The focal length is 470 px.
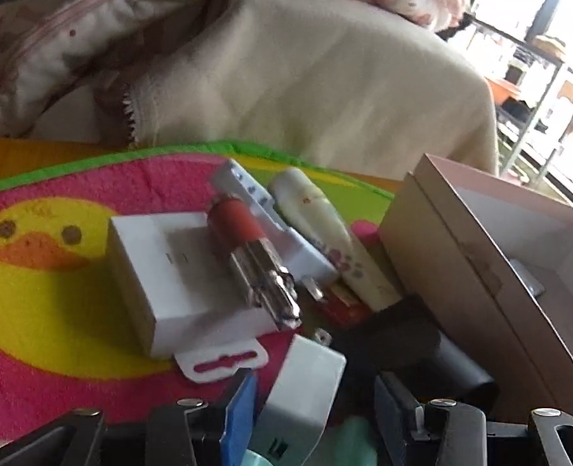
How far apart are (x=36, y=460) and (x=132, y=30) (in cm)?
33.9

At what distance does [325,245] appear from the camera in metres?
0.260

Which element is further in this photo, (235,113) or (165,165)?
(235,113)

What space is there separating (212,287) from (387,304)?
0.317 feet

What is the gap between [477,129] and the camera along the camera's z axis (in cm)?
42.4

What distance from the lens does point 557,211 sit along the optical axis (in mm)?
344

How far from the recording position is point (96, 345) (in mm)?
178

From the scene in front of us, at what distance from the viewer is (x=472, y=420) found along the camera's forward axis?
86mm

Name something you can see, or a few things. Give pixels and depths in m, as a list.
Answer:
- red-and-silver tube (250, 255): 0.193 m
- white carton (181, 287): 0.189 m
- yellow duck (41, 255): 0.205 m

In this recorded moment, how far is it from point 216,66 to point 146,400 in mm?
229

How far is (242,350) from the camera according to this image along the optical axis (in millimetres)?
203

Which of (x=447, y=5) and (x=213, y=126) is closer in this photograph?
(x=213, y=126)

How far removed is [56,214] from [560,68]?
2.086m

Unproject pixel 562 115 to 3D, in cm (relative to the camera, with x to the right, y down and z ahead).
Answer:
(132.1, -59.2, 197.6)

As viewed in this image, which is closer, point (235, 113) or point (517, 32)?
point (235, 113)

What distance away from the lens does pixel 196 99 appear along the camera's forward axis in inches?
12.56

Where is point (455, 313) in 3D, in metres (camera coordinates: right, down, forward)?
(0.088, 0.041, 0.236)

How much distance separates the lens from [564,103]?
197.5 centimetres
